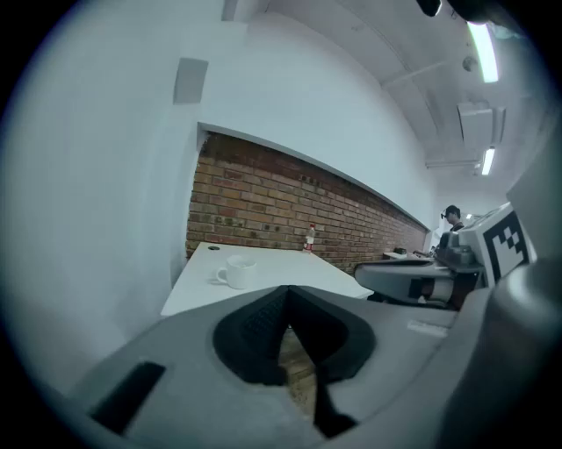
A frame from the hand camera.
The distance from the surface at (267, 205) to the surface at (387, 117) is 1.844 meters.
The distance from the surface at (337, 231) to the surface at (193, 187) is 1.140 meters.
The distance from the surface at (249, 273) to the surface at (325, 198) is 0.858 meters.
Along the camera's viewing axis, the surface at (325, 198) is 1.035 meters out.
